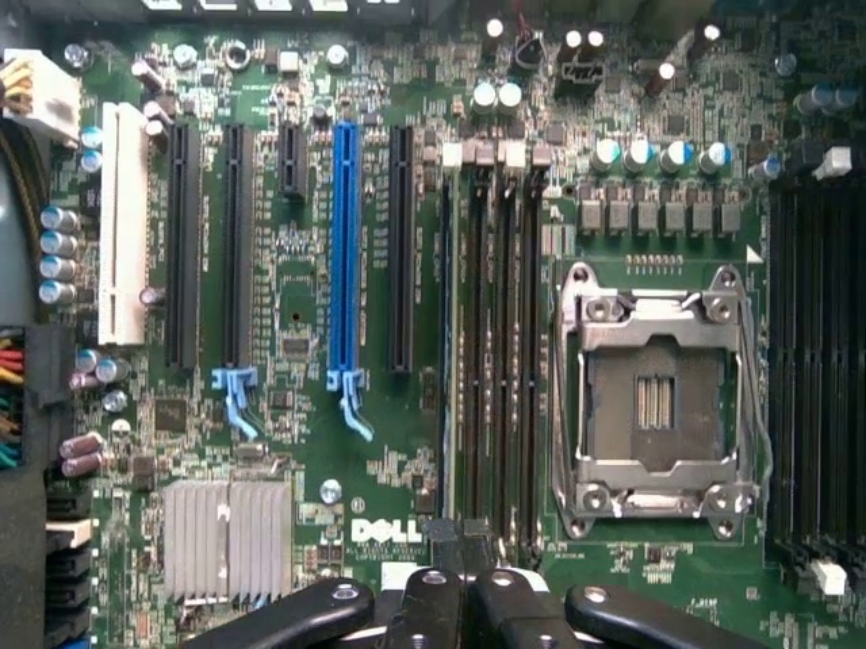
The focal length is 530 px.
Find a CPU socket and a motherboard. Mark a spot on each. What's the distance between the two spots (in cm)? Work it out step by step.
CPU socket: at (647, 368), depth: about 19.9 cm
Motherboard: at (398, 280), depth: about 19.7 cm
Gap in the image plane: about 9.9 cm
Depth gap = 19.9 - 19.7 = 0.2 cm
Total distance = sqrt(gap in the image plane^2 + depth gap^2) = sqrt(9.9^2 + 0.2^2) = 9.9 cm
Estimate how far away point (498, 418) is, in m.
0.200
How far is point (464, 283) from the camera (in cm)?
20.2
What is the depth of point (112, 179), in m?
0.190
